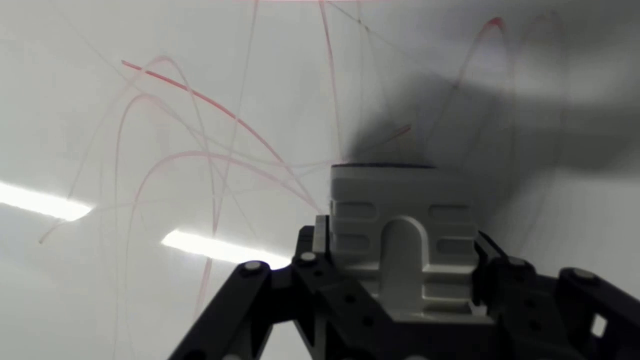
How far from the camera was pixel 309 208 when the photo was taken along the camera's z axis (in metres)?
0.197

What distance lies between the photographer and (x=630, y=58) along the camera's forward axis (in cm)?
12.7

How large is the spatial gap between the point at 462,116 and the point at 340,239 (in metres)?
0.080

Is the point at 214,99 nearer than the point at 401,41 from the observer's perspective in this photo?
No

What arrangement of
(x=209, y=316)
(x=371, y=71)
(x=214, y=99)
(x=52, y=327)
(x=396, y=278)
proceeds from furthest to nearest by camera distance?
(x=52, y=327) → (x=214, y=99) → (x=371, y=71) → (x=396, y=278) → (x=209, y=316)

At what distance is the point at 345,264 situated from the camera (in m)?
0.127

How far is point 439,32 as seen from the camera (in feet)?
0.469

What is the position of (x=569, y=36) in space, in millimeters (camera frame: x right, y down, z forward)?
(97, -55, 130)

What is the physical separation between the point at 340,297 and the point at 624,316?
0.078 metres

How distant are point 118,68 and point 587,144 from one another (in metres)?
0.244

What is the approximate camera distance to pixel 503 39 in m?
0.137

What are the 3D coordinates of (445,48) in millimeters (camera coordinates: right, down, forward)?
(55, -55, 145)

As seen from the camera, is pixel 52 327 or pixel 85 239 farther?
pixel 52 327

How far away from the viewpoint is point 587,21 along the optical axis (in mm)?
127

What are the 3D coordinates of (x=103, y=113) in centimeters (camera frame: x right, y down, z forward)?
(-13.8, -4.3, 22.3)

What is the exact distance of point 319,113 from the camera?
17.3cm

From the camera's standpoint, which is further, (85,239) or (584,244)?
(85,239)

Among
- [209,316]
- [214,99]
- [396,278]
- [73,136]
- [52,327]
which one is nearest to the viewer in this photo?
[209,316]

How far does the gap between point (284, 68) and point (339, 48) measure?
0.098 feet

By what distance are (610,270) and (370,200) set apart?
124mm

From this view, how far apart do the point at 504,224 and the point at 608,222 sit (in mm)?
41

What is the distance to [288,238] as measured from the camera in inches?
8.32

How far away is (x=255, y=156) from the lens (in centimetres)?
19.6
